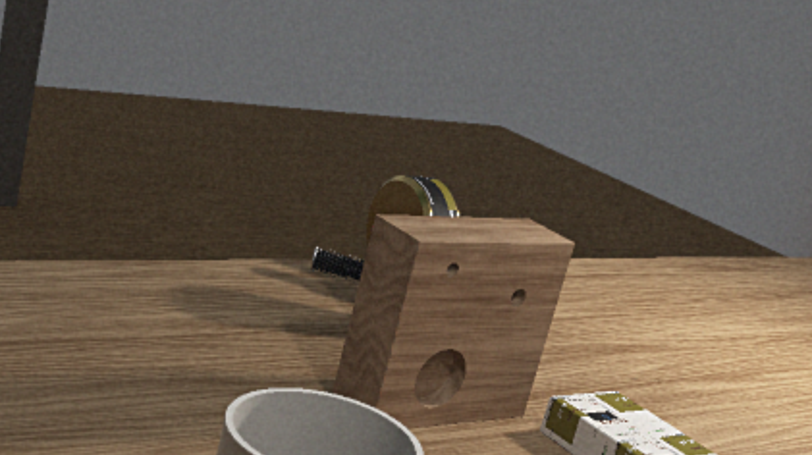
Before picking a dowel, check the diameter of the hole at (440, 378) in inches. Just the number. 1.5
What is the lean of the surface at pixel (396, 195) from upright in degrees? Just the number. 0
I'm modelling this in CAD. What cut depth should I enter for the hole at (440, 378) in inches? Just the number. 0.5
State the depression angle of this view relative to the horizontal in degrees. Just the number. 15
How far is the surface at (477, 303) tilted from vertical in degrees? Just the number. 0
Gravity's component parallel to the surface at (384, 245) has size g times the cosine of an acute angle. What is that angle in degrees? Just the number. 0
